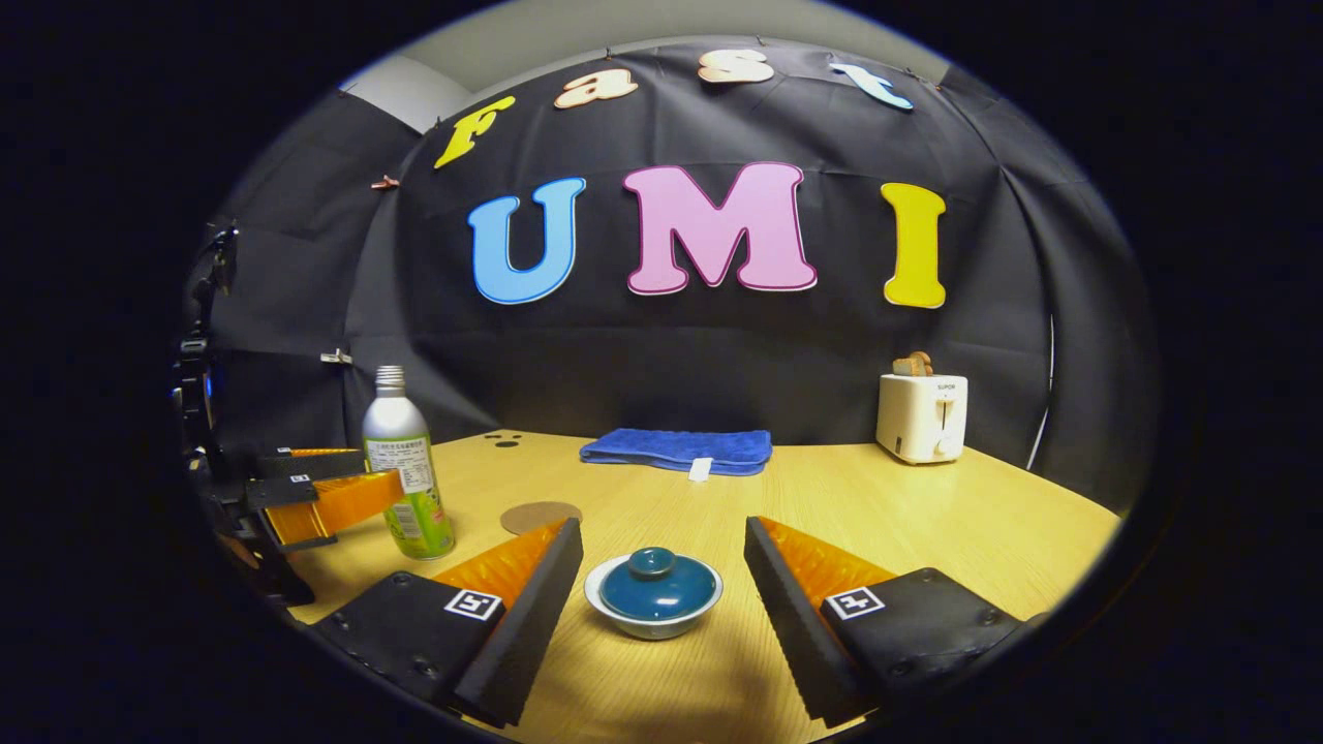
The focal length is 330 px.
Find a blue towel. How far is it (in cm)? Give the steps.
Position in the image: (668, 451)
Endpoints: (581, 450), (771, 452)
Span in the image = sqrt((771 - 581)^2 + (452 - 450)^2) = 190 px
Real span ≈ 37.1 cm
Distance from the camera = focal length * real span / span in the image = 330 * 37.1 / 190 = 64.4 cm
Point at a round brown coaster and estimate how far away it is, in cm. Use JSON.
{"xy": [525, 518], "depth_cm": 34.6}
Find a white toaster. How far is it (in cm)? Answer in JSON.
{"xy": [921, 401], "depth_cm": 44.7}
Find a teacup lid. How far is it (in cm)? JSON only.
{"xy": [658, 585], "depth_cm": 14.6}
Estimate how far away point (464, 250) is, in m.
0.680
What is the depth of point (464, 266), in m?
0.693
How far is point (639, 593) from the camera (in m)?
0.143
